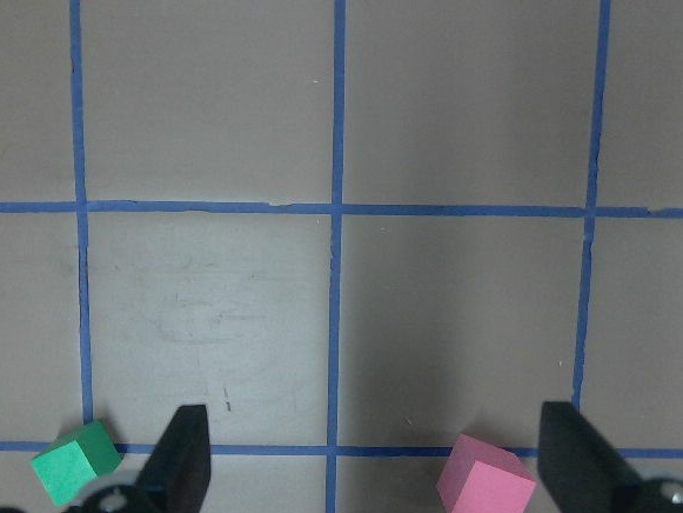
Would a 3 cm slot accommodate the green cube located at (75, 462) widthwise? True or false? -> false
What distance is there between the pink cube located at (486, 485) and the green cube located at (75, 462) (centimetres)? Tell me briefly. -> Roughly 36.1 cm.
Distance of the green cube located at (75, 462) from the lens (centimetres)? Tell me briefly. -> Approximately 48.4 cm.
